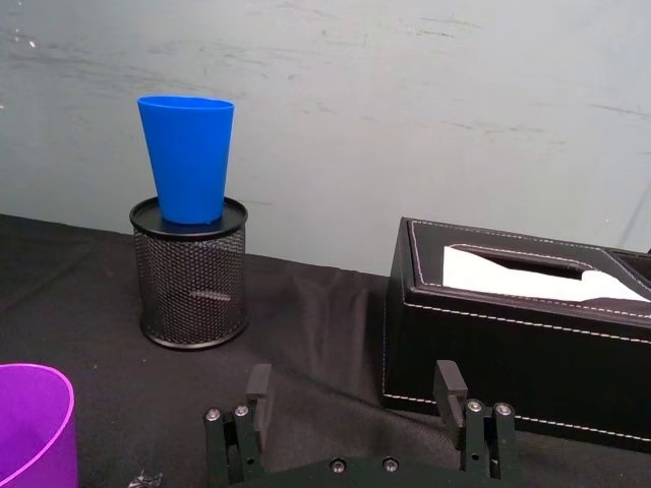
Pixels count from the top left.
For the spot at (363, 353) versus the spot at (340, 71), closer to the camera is the spot at (363, 353).
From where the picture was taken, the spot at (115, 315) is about 33.3 cm away.
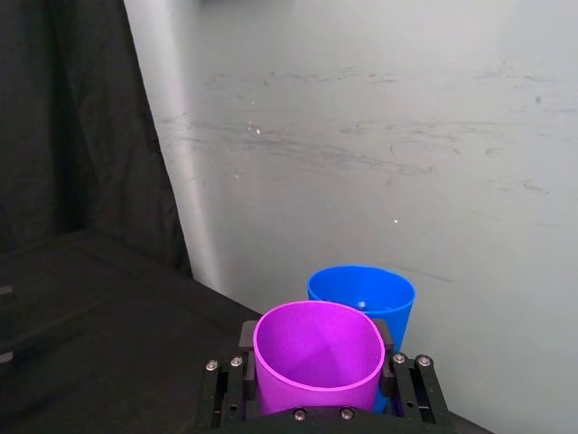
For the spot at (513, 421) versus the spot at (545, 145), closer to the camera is the spot at (545, 145).
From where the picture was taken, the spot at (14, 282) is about 58.5 cm away.
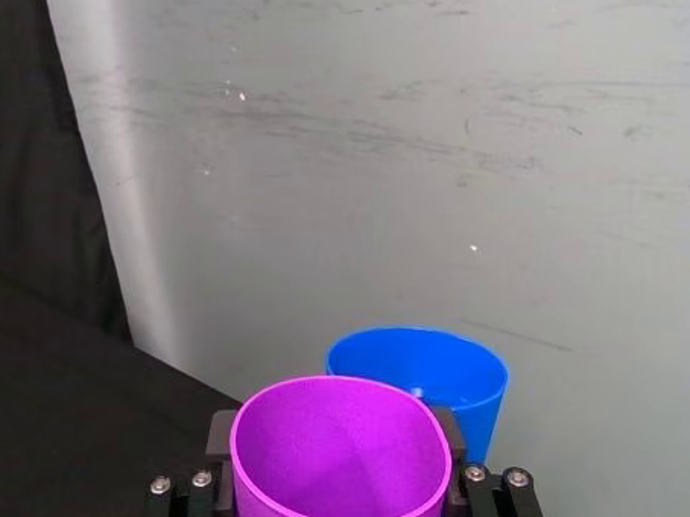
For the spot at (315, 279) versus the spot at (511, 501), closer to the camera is the spot at (511, 501).
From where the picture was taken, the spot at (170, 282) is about 99.9 cm away.
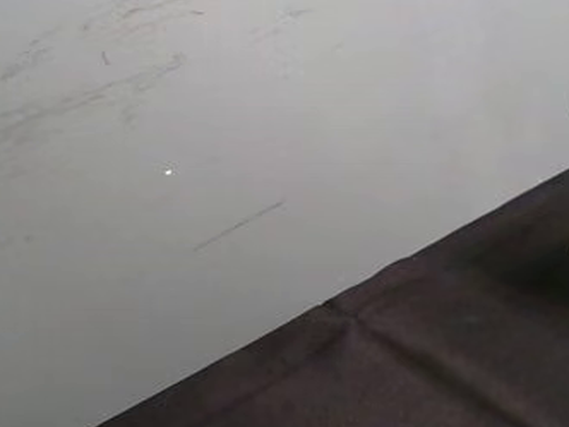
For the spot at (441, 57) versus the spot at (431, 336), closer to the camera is the spot at (431, 336).
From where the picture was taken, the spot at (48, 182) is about 63.6 cm away.
